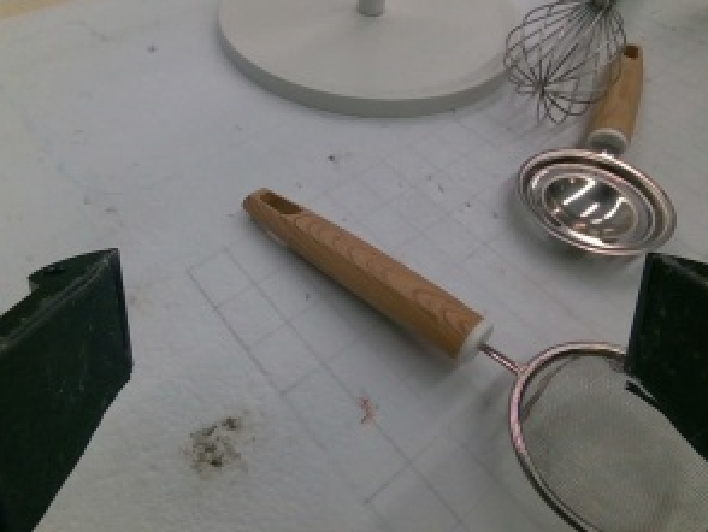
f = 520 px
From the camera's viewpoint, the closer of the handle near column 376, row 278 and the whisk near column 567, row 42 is the handle.
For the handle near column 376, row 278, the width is 0.8 inches.
